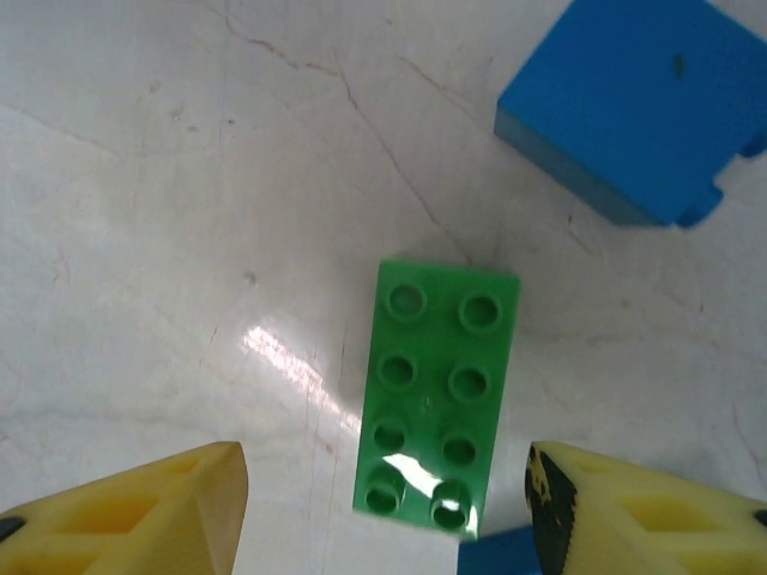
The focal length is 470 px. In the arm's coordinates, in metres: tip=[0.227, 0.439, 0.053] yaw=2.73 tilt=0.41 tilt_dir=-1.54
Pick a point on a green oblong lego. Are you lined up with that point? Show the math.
Green oblong lego: pixel (441, 401)
Going straight down, the gripper lands at: (398, 434)
Offset right in the image ≈ 0.011 m
Offset up in the image ≈ 0.008 m
Image right, in the arm's axes = (cos(yaw), sin(yaw)) = (cos(2.73), sin(2.73)) = (-0.916, 0.400)
Image up, in the arm's axes = (-sin(yaw), cos(yaw)) = (-0.400, -0.916)
Move = offset right × image right + offset up × image up = 0.011 × (-0.916, 0.400) + 0.008 × (-0.400, -0.916) = (-0.013, -0.003) m
New position = tip + move = (0.227, 0.439) + (-0.013, -0.003) = (0.214, 0.436) m
Distance to move = √((-0.013)² + (-0.003)²) = 0.013 m
Lined up (within 0.02 m)? 0.013 < 0.02, so yes
